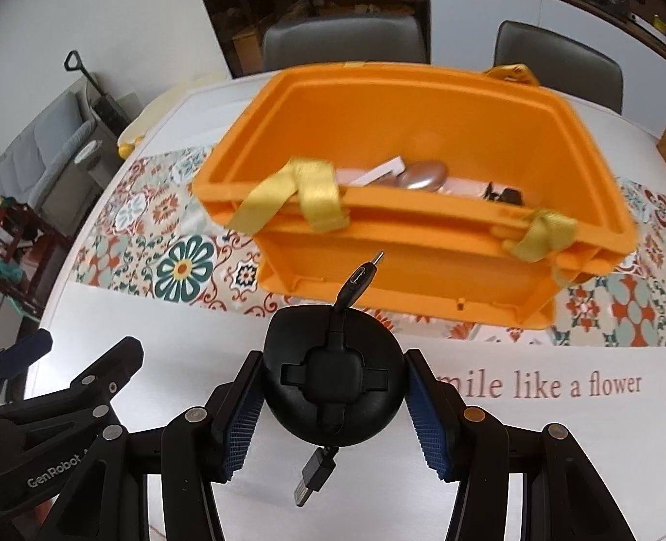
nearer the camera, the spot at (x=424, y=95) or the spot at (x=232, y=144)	The spot at (x=232, y=144)
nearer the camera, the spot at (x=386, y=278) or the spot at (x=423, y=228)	The spot at (x=423, y=228)
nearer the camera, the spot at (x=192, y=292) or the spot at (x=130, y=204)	The spot at (x=192, y=292)
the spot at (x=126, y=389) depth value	27 centimetres
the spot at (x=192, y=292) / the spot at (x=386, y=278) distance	22 centimetres
